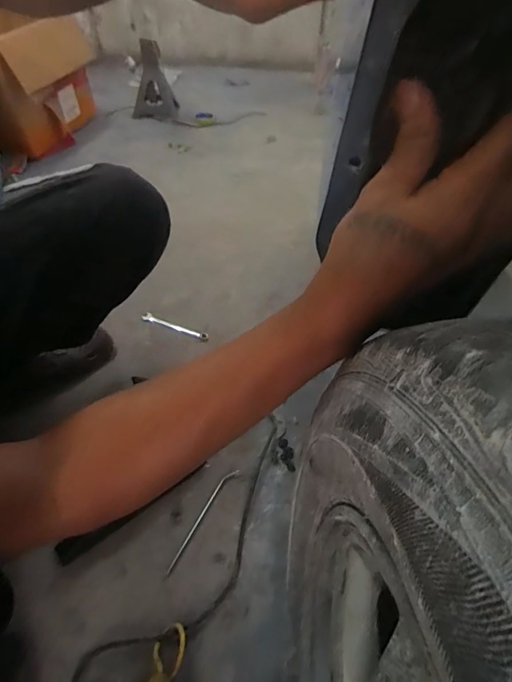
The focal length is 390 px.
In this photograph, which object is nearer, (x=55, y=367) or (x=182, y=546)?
(x=182, y=546)

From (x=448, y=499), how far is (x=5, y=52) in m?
1.494

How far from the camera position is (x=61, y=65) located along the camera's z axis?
1.184 m

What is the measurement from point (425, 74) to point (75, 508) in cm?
32.7

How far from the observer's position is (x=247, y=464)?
643 millimetres

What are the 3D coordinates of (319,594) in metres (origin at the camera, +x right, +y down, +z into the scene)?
(0.058, 0.231, 0.354)

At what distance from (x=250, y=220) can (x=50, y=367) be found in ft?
2.288

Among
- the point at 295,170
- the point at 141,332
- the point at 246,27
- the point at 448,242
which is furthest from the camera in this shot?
the point at 246,27

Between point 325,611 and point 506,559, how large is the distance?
0.325 m

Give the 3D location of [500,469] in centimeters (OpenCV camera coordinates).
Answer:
(6.0, 3.1, 9.5)

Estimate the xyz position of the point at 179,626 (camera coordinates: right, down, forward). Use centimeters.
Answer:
(-9.4, 35.0, 47.4)

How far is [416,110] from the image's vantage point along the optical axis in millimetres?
207

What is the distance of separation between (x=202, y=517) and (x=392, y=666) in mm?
465

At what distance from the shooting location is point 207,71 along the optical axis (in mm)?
1789

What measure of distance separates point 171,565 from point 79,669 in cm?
14.4

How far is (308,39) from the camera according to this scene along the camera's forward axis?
1862mm

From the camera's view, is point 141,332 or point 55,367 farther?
point 141,332

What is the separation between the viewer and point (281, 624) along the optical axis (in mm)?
498

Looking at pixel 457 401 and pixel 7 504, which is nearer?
pixel 457 401

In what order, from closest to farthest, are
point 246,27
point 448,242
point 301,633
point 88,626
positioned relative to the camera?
point 448,242, point 301,633, point 88,626, point 246,27

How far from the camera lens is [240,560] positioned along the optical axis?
541 millimetres

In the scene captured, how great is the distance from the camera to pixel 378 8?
0.549 ft

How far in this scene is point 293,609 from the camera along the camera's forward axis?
0.408 metres
